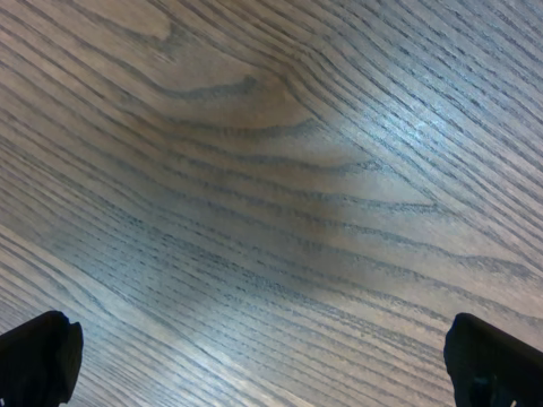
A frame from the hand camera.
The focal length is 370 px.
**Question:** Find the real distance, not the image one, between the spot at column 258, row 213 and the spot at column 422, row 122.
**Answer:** 7.7 centimeters

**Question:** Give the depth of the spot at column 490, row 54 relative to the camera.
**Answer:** 14.5 centimeters

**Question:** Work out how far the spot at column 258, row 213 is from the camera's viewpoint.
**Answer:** 16.4 centimeters

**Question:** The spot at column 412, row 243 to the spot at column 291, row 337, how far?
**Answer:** 7.3 centimeters

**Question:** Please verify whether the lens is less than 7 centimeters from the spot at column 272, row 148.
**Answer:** nope

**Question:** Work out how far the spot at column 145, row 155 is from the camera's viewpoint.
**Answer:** 15.8 centimeters

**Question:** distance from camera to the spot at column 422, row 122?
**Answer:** 15.2 centimeters

